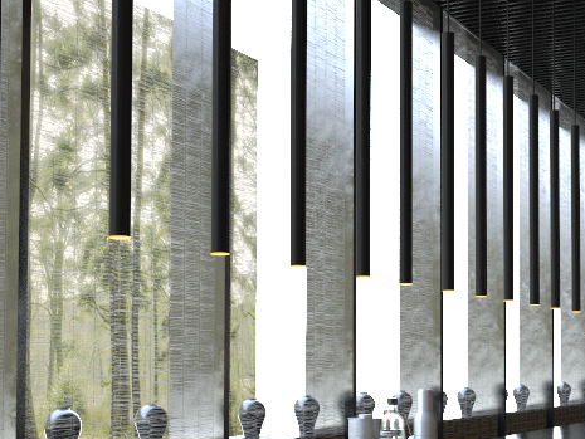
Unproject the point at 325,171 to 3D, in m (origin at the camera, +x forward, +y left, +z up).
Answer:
(7.25, -0.21, 0.31)

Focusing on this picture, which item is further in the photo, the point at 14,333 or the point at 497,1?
the point at 497,1

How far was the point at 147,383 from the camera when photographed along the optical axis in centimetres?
2652

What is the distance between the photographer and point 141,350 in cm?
2641

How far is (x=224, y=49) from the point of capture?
12.0 feet

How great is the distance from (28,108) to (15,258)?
607mm

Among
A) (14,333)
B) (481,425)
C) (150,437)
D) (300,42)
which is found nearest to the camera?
(300,42)

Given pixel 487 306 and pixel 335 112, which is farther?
pixel 487 306

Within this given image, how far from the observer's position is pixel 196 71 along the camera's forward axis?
5984mm

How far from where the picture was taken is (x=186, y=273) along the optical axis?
19.3 ft

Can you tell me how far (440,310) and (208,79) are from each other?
326 cm

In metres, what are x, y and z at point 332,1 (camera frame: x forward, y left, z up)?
(7.37, -0.27, 1.40)

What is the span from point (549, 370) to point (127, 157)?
8449 millimetres

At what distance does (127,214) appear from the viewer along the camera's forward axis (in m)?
3.15

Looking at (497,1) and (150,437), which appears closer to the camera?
(150,437)

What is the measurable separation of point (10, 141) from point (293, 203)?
1253 millimetres

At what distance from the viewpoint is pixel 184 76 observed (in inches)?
237

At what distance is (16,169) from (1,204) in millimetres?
152

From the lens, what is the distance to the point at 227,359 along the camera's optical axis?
18.8 ft

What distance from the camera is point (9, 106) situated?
456cm

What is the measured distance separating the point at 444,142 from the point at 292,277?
149 centimetres

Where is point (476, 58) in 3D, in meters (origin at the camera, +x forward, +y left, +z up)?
(5.90, -0.97, 0.84)

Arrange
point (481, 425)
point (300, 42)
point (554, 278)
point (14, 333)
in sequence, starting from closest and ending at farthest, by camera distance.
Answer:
point (300, 42) → point (14, 333) → point (554, 278) → point (481, 425)
